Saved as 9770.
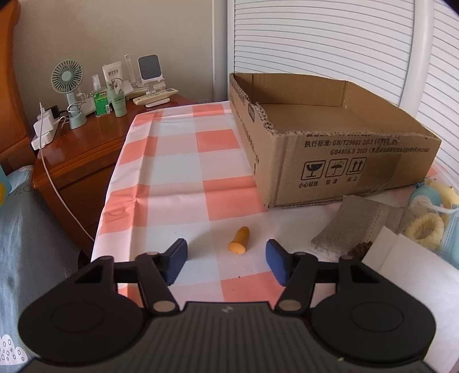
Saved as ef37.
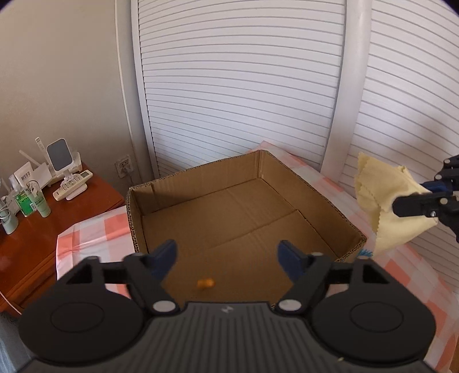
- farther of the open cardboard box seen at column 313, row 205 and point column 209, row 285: the open cardboard box seen at column 313, row 205
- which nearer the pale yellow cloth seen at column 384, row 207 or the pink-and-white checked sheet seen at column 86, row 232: the pale yellow cloth
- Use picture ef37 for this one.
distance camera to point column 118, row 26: 22.1 inches
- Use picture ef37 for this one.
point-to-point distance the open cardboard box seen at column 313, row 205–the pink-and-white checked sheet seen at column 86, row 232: 15.4 inches
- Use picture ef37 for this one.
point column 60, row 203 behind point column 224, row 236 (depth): 5.8 inches
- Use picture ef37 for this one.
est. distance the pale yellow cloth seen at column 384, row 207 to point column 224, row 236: 9.0 inches
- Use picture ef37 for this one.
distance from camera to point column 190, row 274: 10.5 inches
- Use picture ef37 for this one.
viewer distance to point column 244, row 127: 23.3 inches
